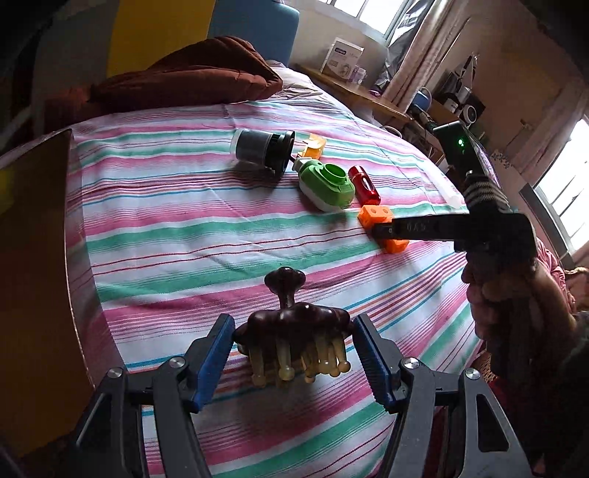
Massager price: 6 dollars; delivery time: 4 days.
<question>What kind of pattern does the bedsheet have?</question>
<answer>Multicolored stripes</answer>
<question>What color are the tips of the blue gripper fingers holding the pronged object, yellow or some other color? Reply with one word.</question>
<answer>Blue</answer>
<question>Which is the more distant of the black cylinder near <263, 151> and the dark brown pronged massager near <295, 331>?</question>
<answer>The black cylinder.</answer>
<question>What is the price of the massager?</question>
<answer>The massager costs 6 dollars.</answer>
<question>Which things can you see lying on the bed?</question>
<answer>There's a dark brown knobbed object with pale-tipped prongs, a grey and black container, a green item, a small red item, some orange pieces and a bunched-up brown cloth.</answer>
